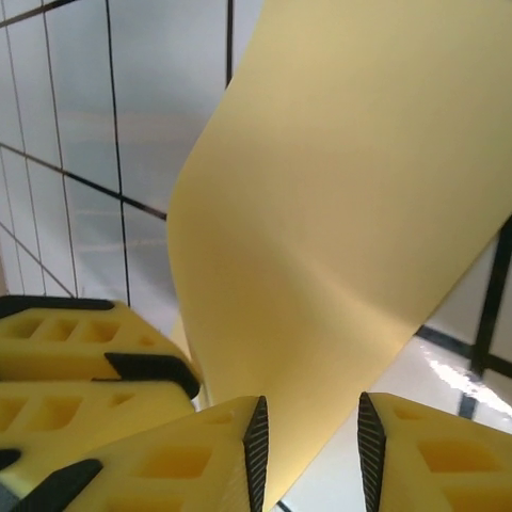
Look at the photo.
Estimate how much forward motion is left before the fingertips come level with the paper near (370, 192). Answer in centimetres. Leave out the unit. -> 3.8
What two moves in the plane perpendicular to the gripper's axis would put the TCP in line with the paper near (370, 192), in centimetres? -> right: 1.5 / up: 3.9
